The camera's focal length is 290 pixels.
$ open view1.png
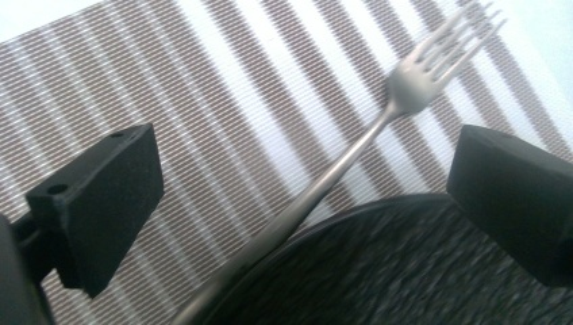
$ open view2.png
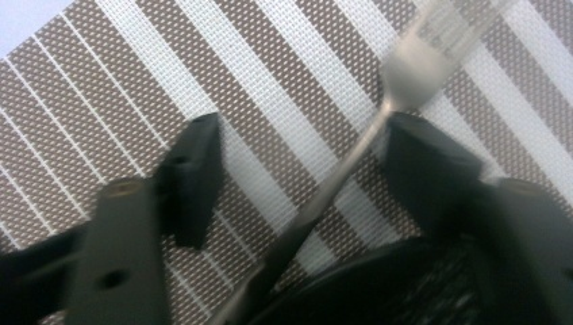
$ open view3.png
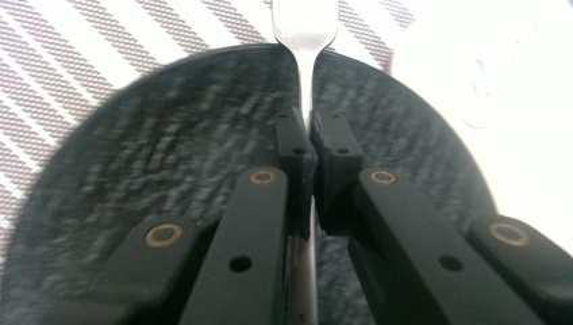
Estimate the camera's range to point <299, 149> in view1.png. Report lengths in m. Depth: 0.129 metres.
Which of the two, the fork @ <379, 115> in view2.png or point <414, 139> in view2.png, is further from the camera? The fork @ <379, 115> in view2.png.
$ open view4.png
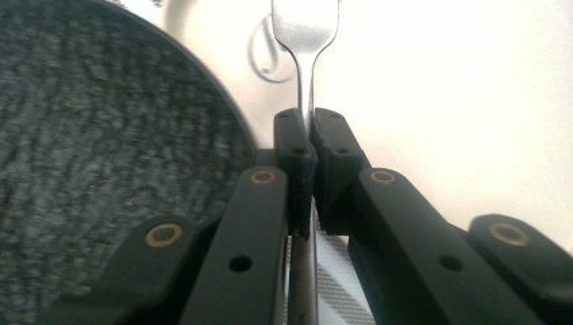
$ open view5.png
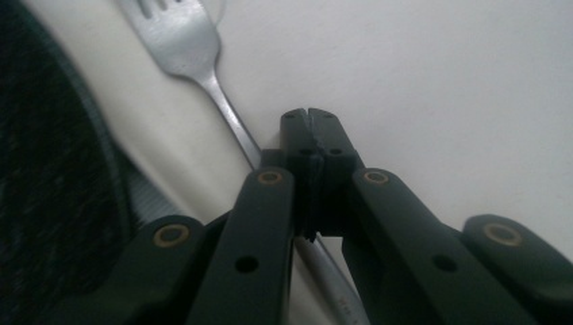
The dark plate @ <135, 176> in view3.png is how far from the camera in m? Its depth is about 0.121 metres.
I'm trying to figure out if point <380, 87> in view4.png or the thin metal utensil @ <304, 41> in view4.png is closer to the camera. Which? the thin metal utensil @ <304, 41> in view4.png
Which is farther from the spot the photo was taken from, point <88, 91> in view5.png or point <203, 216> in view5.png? It's point <203, 216> in view5.png.
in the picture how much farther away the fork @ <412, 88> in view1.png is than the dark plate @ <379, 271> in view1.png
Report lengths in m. Estimated 0.026 metres.
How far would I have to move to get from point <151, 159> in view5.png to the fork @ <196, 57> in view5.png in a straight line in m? 0.039 metres
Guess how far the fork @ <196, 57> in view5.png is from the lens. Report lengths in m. It's 0.103 metres away.
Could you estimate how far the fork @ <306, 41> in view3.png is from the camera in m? Close to 0.116 metres.
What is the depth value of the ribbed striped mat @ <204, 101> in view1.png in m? Approximately 0.125 metres.
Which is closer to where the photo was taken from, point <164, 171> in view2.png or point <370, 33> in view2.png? The nearer one is point <164, 171> in view2.png.
